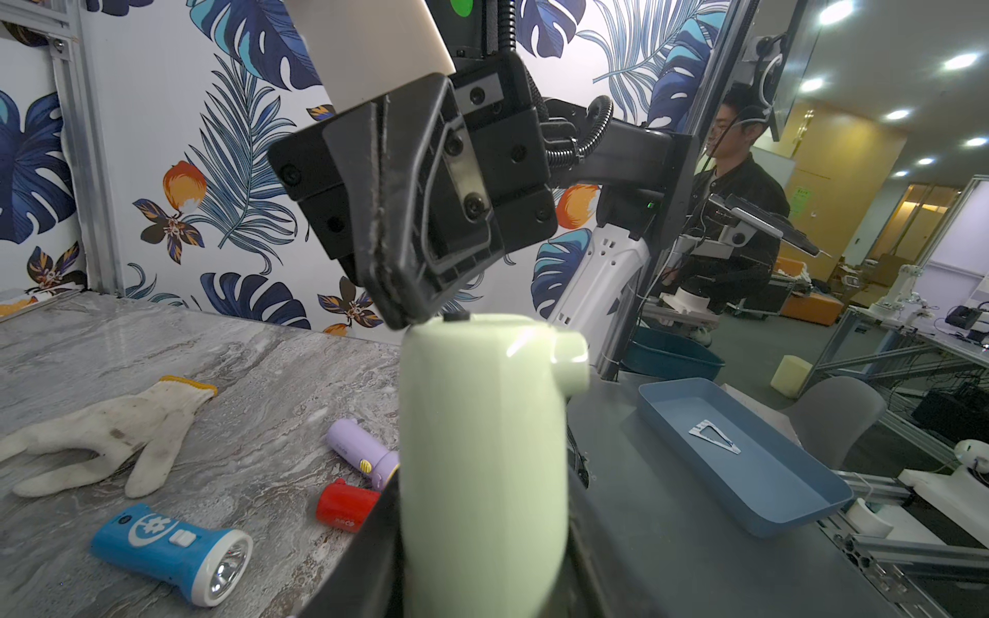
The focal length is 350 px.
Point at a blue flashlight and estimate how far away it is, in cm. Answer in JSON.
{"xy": [197, 559], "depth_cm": 27.2}
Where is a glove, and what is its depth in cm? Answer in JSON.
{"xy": [129, 423], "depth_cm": 37.5}
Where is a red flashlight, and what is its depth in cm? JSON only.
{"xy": [345, 505], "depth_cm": 35.0}
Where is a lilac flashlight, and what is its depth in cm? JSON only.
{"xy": [365, 453], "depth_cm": 40.8}
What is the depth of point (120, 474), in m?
0.35
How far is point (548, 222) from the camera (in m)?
0.15
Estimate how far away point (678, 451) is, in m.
0.56
